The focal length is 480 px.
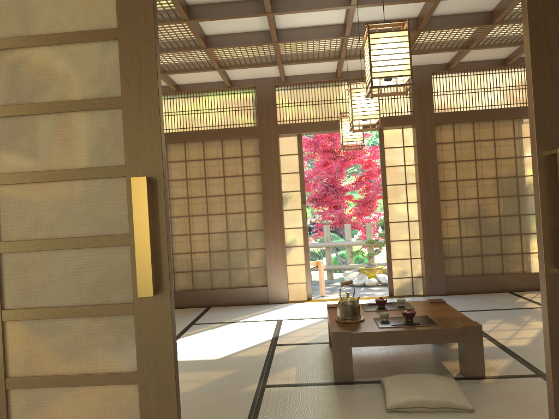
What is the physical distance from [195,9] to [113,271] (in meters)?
3.50

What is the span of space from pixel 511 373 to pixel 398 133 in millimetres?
3863

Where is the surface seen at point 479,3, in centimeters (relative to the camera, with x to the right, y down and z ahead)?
(188, -193, 454)

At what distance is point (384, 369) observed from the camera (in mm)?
3506

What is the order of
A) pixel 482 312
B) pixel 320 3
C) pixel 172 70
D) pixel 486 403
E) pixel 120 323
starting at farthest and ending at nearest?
1. pixel 172 70
2. pixel 482 312
3. pixel 320 3
4. pixel 486 403
5. pixel 120 323

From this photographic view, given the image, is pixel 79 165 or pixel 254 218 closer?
pixel 79 165

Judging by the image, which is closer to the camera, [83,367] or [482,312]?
[83,367]

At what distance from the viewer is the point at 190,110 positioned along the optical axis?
21.5 feet

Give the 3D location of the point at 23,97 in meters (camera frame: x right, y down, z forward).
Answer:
(-0.68, -0.30, 1.29)

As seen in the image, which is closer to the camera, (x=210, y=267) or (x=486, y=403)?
(x=486, y=403)

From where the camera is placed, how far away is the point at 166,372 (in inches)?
49.1

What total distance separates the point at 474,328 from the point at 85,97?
2.87 metres

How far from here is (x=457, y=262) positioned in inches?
249

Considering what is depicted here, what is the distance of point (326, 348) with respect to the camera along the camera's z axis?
4.15 meters

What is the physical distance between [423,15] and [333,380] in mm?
3376

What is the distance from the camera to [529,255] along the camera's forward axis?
6.26m

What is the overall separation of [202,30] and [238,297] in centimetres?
339

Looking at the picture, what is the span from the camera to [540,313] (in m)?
4.93

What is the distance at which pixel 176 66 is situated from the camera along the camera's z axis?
18.4 ft

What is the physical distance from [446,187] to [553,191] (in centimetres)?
537

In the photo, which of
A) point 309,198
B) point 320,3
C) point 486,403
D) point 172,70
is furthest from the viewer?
point 309,198

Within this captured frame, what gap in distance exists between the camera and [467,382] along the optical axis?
3151 millimetres

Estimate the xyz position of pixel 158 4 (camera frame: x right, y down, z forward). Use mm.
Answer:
(-994, -1682, 3962)
